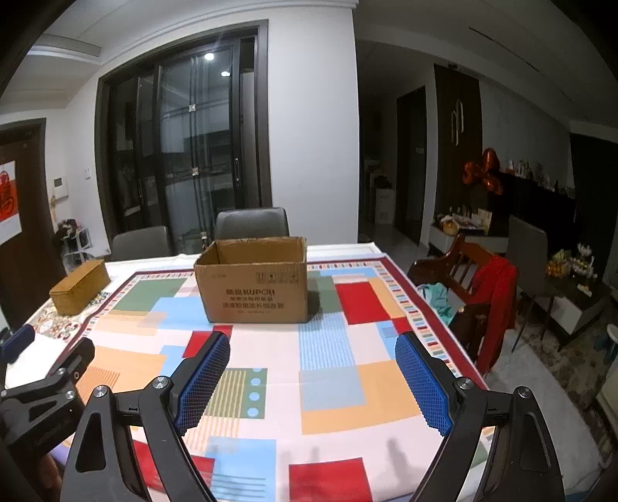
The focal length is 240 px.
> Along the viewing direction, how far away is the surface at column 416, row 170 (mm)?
Close to 2794 millimeters.
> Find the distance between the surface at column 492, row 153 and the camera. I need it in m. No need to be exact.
It's about 1.98 meters away.
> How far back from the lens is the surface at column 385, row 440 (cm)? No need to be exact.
Approximately 26 centimeters.
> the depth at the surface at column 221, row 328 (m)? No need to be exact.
About 0.50 meters.
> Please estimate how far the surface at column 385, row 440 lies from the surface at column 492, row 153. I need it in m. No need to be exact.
I get 3.07 meters.
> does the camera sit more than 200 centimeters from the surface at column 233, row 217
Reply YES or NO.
NO
